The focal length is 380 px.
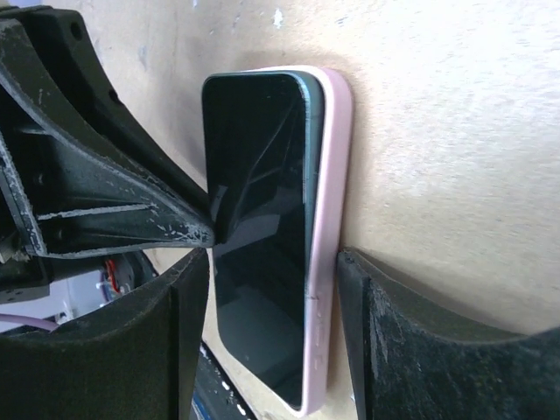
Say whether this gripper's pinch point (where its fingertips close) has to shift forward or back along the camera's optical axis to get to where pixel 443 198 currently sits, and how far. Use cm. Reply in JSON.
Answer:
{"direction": "back", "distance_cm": 3.4}

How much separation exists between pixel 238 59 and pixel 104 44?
0.21m

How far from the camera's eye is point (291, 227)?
14.7 cm

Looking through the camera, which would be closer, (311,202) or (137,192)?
(311,202)

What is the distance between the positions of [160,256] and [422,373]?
11.55 inches

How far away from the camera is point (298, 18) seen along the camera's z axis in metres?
0.15

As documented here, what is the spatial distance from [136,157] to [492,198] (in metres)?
0.15

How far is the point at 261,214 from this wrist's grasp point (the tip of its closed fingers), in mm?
21

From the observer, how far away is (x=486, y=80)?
99 mm

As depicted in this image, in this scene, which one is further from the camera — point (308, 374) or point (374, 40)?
point (308, 374)

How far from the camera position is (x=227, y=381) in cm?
27.1

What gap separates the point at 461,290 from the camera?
11.7 centimetres

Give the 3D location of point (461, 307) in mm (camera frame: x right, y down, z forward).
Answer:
(57, 30, 118)

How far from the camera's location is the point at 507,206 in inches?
4.00

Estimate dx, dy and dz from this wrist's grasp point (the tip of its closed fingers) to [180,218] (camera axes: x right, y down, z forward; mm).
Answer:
(-43, -14, 25)

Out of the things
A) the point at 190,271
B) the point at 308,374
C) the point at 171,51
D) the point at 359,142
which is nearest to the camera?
the point at 190,271

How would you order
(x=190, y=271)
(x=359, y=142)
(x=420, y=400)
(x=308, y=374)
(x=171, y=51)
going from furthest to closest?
(x=171, y=51)
(x=308, y=374)
(x=359, y=142)
(x=190, y=271)
(x=420, y=400)

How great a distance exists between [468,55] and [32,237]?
18.2cm

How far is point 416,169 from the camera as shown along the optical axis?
0.394 ft

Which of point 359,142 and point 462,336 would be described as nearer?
point 462,336

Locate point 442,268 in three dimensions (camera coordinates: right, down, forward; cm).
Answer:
(5.1, 1.8, 12.0)

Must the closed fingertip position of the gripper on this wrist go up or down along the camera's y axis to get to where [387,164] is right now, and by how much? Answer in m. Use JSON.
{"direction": "up", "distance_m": 0.033}

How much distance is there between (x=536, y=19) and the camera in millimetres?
88

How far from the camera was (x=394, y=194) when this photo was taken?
12.9 cm

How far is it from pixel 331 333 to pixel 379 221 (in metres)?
0.06

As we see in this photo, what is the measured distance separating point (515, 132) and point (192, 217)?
0.425ft

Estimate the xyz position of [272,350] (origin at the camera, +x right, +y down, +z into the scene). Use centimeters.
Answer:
(-0.4, 6.7, 17.9)
